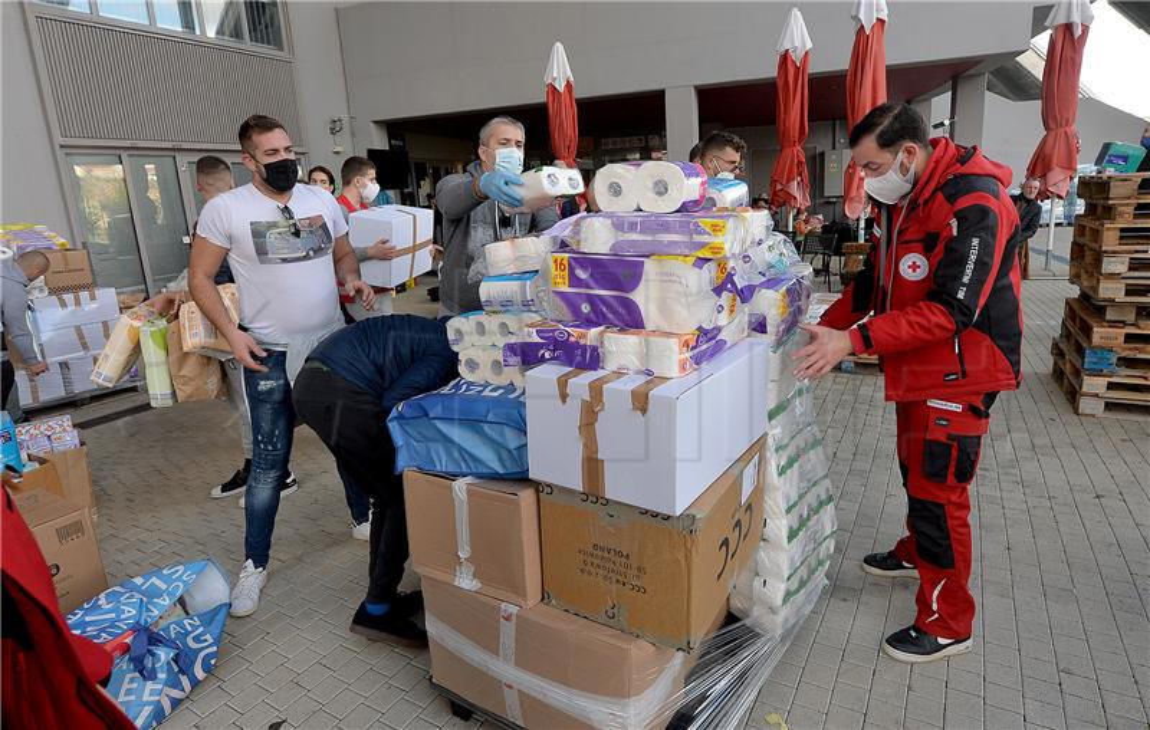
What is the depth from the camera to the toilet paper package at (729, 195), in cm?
238.7
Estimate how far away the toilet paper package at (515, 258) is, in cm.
218.2
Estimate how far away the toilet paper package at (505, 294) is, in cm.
213.3
